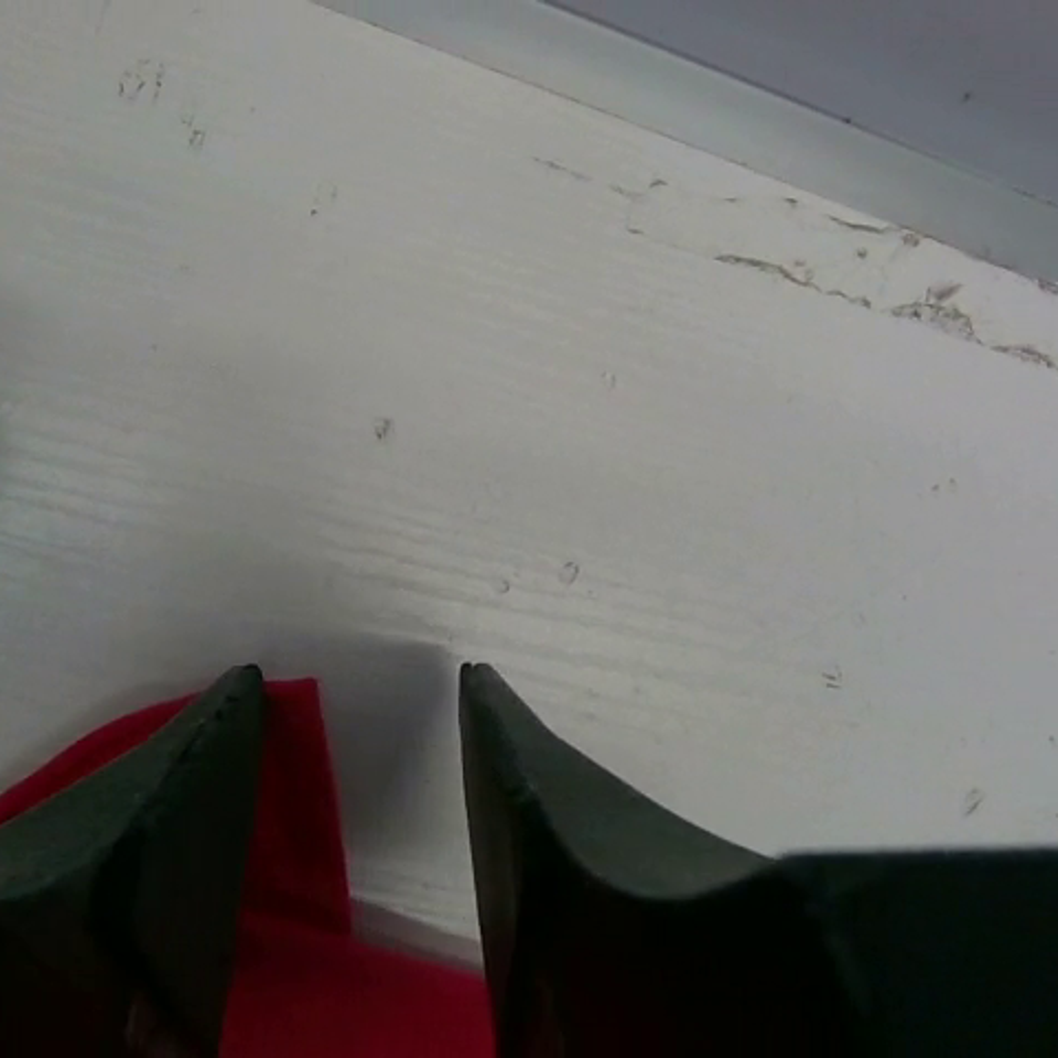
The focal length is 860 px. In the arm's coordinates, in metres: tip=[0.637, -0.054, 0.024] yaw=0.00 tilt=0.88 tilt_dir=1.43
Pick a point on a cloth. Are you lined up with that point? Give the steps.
Cloth: pixel (318, 992)
Where the gripper would land, going straight down: (354, 670)
Offset right in the picture ~ -0.007 m
Offset up in the picture ~ -0.056 m
Picture right, in the arm's axes = (cos(yaw), sin(yaw)) = (cos(0.00), sin(0.00)) = (1.000, 0.000)
Picture up, in the arm's axes = (-sin(yaw), cos(yaw)) = (0.000, 1.000)
Move = offset right * picture right + offset up * picture up = -0.007 * (1.000, 0.000) + (-0.056) * (0.000, 1.000) = (-0.007, -0.056) m
Target = tip + move = (0.637, -0.054) + (-0.007, -0.056) = (0.630, -0.110) m
Distance to move = sqrt((-0.007)**2 + (-0.056)**2) = 0.056 m
Lined up (within 0.02 m)? 0.056 >= 0.02, so no
